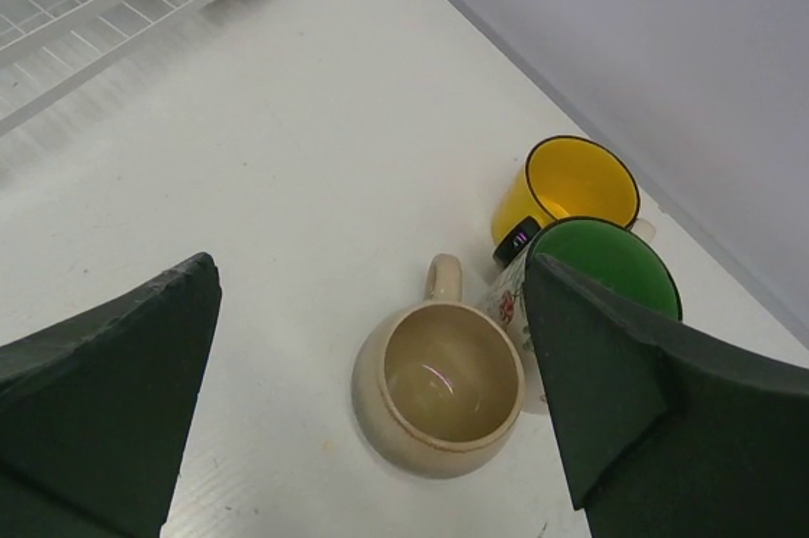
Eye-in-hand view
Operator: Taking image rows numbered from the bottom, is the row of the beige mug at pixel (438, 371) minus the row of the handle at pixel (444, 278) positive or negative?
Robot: Negative
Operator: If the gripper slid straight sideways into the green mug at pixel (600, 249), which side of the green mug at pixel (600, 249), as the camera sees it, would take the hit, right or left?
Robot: Left
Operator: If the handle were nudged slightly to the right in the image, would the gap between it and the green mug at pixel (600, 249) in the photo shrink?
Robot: Yes
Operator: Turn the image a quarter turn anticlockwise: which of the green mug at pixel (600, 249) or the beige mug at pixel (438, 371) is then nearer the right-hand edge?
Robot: The beige mug
